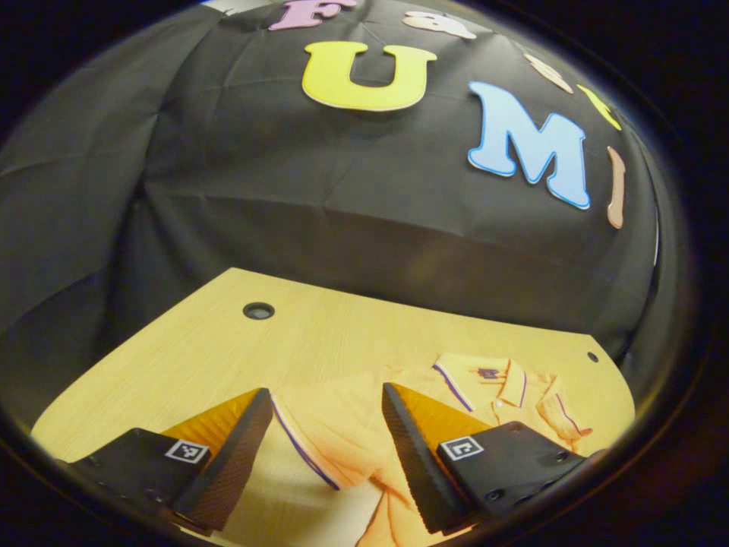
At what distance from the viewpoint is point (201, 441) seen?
2.40 inches

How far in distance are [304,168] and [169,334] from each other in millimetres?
455

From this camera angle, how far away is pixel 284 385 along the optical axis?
250 mm

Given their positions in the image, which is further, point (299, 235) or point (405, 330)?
point (299, 235)

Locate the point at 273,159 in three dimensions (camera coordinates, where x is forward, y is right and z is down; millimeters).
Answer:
(471, -196, -301)

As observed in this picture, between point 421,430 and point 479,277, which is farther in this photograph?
point 479,277

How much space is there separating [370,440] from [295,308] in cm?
28.9

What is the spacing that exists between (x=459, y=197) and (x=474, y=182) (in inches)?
2.19

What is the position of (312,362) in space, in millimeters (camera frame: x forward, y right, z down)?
(301, -67, 137)

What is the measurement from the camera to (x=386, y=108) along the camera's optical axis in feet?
1.428

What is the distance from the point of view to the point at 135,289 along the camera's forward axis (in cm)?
55.6

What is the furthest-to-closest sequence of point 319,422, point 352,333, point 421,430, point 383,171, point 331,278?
1. point 331,278
2. point 383,171
3. point 352,333
4. point 319,422
5. point 421,430

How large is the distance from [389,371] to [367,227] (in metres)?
0.328

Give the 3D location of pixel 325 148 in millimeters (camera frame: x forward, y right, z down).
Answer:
(466, -75, -313)

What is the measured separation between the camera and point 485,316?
557 mm

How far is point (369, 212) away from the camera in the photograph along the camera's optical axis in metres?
0.498

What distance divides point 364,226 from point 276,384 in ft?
1.257

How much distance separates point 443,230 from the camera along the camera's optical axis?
0.498 m

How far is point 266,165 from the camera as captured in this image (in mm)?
476

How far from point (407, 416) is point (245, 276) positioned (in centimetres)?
48.9

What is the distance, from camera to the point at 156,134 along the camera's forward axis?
1.334ft

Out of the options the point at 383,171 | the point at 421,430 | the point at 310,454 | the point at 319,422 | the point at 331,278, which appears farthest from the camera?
the point at 331,278

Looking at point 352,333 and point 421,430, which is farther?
point 352,333
